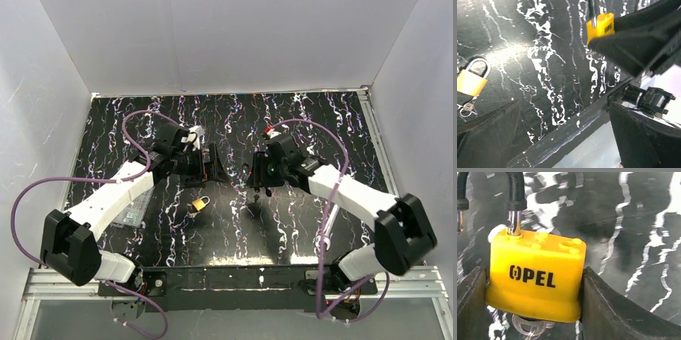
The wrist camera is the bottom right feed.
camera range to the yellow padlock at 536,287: 12.6 centimeters
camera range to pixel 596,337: 9.9 centimeters
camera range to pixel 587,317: 11.6 centimeters
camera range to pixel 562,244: 13.0 centimeters
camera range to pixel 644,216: 21.4 centimeters
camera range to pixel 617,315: 8.5 centimeters
